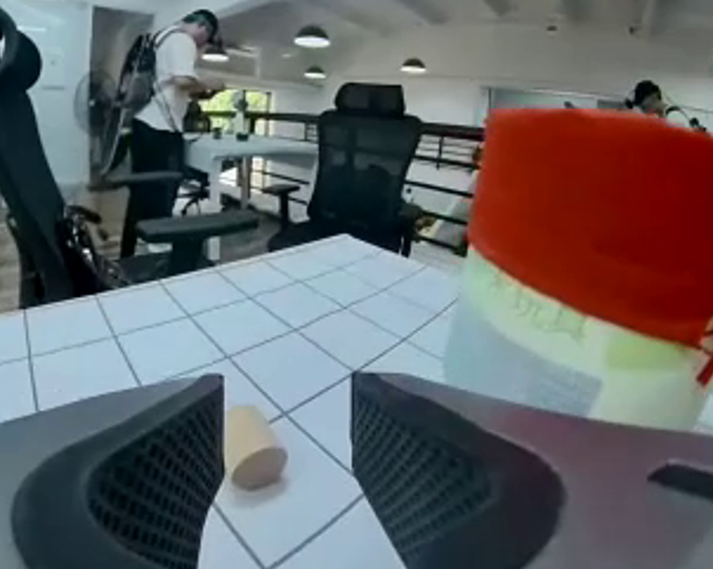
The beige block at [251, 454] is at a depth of 6.3 inches.
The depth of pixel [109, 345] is 9.4 inches.
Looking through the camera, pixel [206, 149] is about 75.2 inches away.
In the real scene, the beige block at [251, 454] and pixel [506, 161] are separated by 7.4 inches, point to point.
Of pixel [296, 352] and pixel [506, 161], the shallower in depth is pixel [506, 161].
